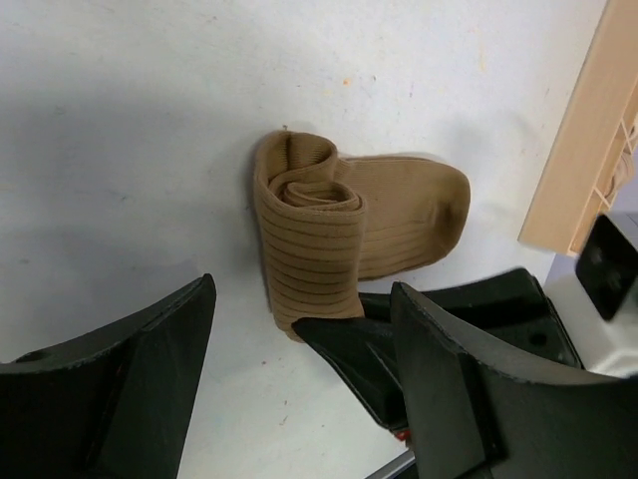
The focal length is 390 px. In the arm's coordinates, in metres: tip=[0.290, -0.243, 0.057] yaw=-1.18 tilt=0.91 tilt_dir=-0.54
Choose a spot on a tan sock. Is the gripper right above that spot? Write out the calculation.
Tan sock: pixel (344, 222)
Where the gripper would land: (232, 253)
Error right in the picture ≈ 0.025 m
Error up in the picture ≈ 0.020 m
Picture right, in the arm's axes = (cos(yaw), sin(yaw)) = (cos(-1.18), sin(-1.18)) = (0.381, -0.925)
Picture up, in the arm's axes = (-sin(yaw), cos(yaw)) = (0.925, 0.381)
Move = error right × picture right + error up × picture up = 0.025 × (0.381, -0.925) + 0.020 × (0.925, 0.381) = (0.028, -0.016) m
New position = tip + move = (0.290, -0.243) + (0.028, -0.016) = (0.318, -0.259) m
Length of the move = √(0.028² + (-0.016)²) = 0.032 m
Lined up (within 0.02 m)? 0.032 ≥ 0.02, so no
